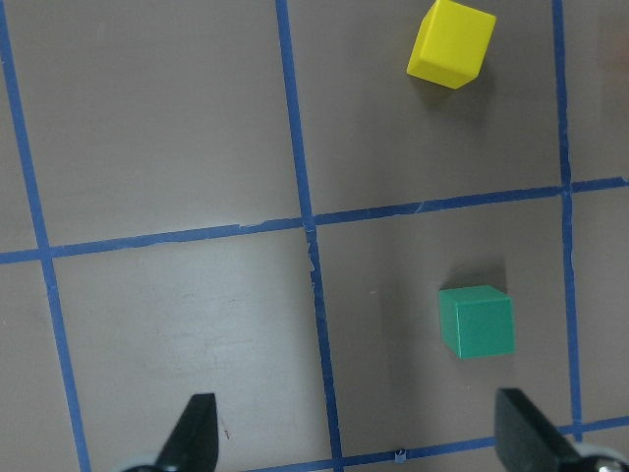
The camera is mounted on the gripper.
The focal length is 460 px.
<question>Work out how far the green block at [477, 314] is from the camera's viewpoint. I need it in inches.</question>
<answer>15.2 in</answer>
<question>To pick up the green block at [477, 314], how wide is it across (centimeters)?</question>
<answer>6.2 cm</answer>
